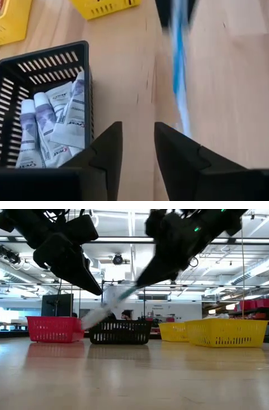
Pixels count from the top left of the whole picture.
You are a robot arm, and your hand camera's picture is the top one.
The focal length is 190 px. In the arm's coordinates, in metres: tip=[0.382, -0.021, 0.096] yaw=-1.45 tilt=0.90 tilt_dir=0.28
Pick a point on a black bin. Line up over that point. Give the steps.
Black bin: at (0, 109)
Spot straight below the gripper: (151, 167)
Offset right in the picture: about -0.157 m
Offset up in the picture: about 0.058 m
Picture right, in the arm's axes = (cos(yaw), sin(yaw)) = (cos(-1.45), sin(-1.45)) = (0.121, -0.993)
Picture up, in the arm's axes = (-sin(yaw), cos(yaw)) = (0.993, 0.121)
Move = offset right * picture right + offset up * picture up = -0.157 * (0.121, -0.993) + 0.058 * (0.993, 0.121) = (0.039, 0.163) m
New position = tip + move = (0.382, -0.021) + (0.039, 0.163) = (0.421, 0.142) m
Distance to move = sqrt(0.039^2 + 0.163^2) = 0.168 m
Lined up before moving (within 0.02 m)? 0.168 >= 0.02, so no
